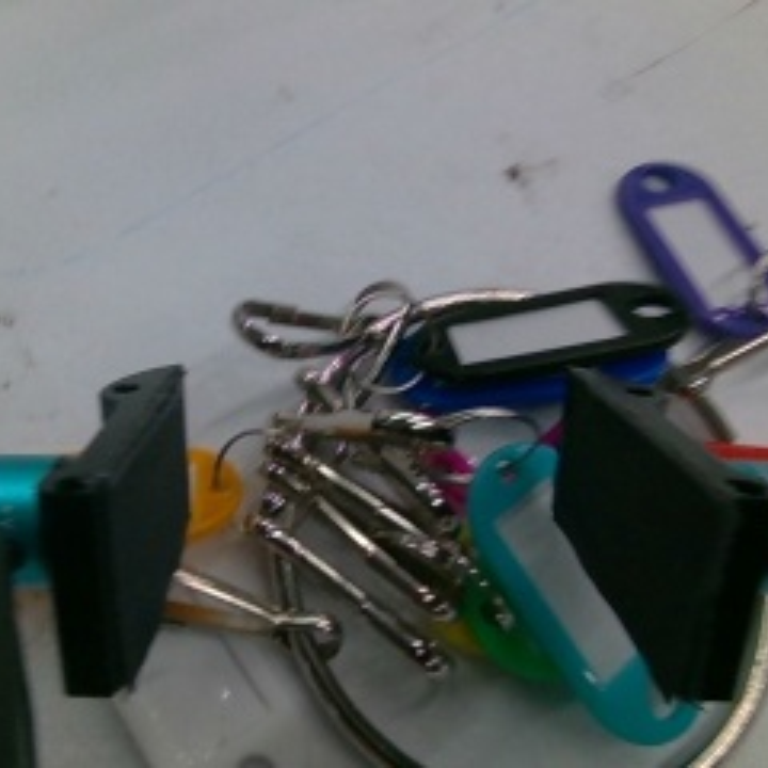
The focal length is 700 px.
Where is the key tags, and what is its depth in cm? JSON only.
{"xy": [548, 334], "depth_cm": 12.3}
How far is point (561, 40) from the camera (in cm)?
17.7
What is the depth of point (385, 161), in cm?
15.8
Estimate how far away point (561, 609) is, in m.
0.10
